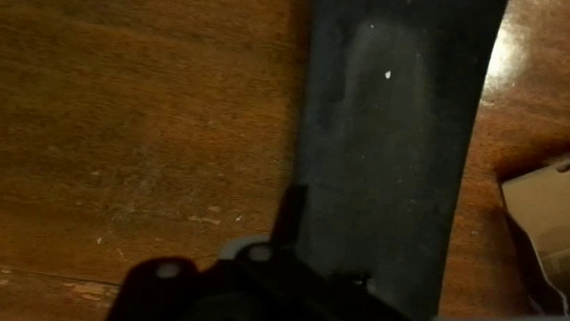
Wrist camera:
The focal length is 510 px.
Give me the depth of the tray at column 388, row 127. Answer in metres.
0.296 metres.
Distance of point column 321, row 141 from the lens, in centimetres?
29.6 centimetres.
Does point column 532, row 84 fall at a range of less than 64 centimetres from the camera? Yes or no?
Yes.
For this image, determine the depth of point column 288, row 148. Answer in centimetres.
31.6 centimetres.
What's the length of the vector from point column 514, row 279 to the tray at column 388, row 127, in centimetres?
14.8 centimetres.
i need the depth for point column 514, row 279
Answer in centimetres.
34.1 centimetres.
